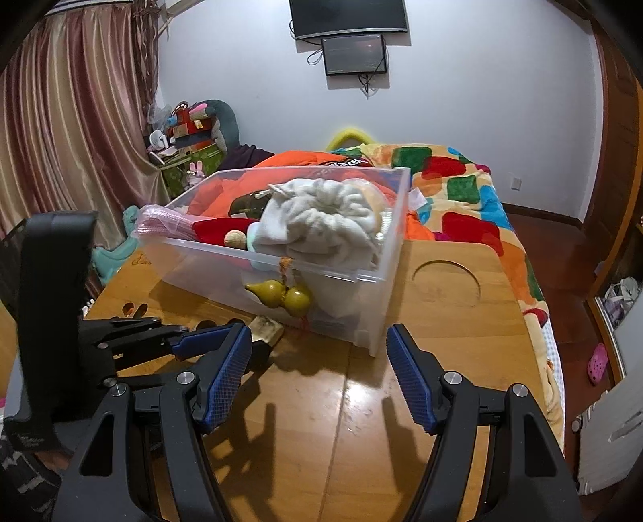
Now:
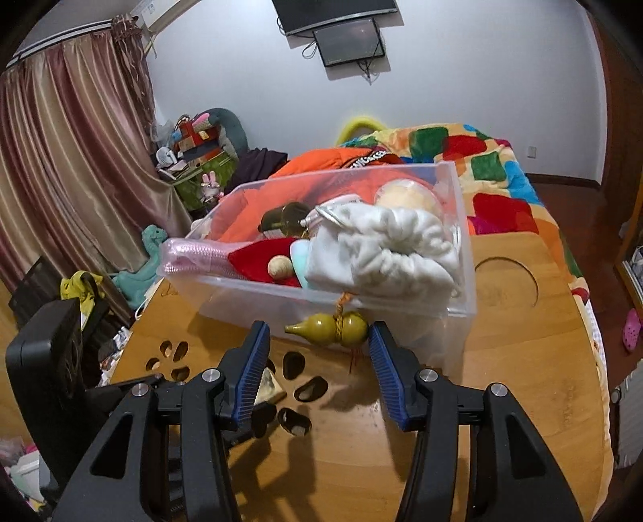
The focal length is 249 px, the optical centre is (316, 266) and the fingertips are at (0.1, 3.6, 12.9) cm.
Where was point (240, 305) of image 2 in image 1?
[198, 274]
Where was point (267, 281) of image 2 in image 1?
[220, 245]
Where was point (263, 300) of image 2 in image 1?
[217, 268]
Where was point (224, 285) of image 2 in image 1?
[185, 246]
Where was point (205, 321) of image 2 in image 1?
[167, 287]
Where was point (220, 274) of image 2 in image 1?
[184, 238]
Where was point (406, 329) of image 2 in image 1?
[336, 299]
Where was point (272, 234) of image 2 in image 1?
[236, 216]
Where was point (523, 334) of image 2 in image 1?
[458, 330]
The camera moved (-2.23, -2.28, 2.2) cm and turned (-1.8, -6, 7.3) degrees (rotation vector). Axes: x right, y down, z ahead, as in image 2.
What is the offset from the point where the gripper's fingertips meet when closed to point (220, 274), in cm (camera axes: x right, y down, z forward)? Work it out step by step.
Same point in image 1: (184, 238)
Lens distortion: noticeable, but triangulation still works here
Without the rotation = (184, 238) rotated by (1.8, 6, -7.3) degrees = (213, 246)
Disparity in y = 246 - 274 = -28 px
Pixels from centre = 246 - 266 = -20 px
Depth = (focal length * move down - pixels from centre * move ahead) / disparity = (249 * (-2.28) - (-20) * 2.2) / (-28) = (-567.72 - (-44)) / (-28) = -523.72 / (-28) = 18.7 cm
Right of the camera ~ -7.6 cm
Down from the camera ~ 0.6 cm
Offset = (right, down, depth) - fingertips = (-7.6, 0.6, 18.7) - (0.1, 3.6, 12.9) = (-7.7, -3.0, 5.8) cm
Between the fingers? no
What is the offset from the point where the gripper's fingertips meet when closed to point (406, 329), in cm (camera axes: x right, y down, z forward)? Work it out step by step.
Same point in image 1: (336, 299)
Lens distortion: too large to triangulate
Estimated depth ~ 11.7 cm
Right of the camera ~ 4.5 cm
Down from the camera ~ 3.2 cm
Offset = (right, down, depth) - fingertips = (4.5, 3.2, 11.7) - (0.1, 3.6, 12.9) = (4.4, -0.4, -1.2) cm
Between the fingers? maybe
